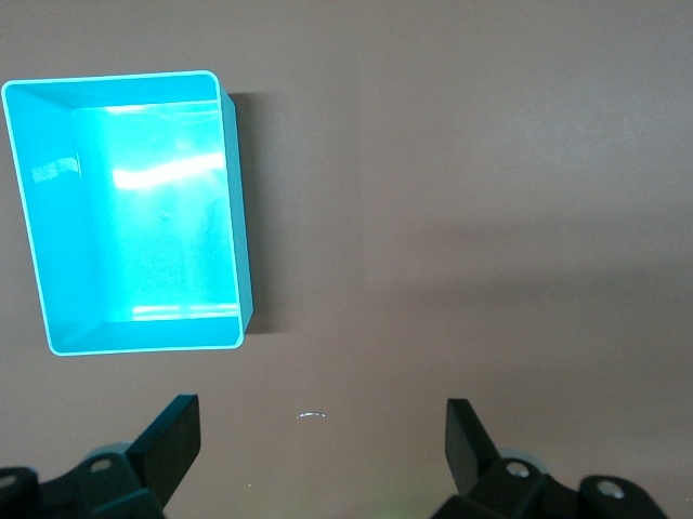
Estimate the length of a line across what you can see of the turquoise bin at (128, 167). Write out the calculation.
Real span ≈ 32.3 cm
Edges: (116, 76), (141, 351)
Span in the image = sqrt((141 - 116)^2 + (351 - 76)^2) = 276 px
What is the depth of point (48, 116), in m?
0.52
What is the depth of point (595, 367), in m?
0.63
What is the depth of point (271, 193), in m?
0.58
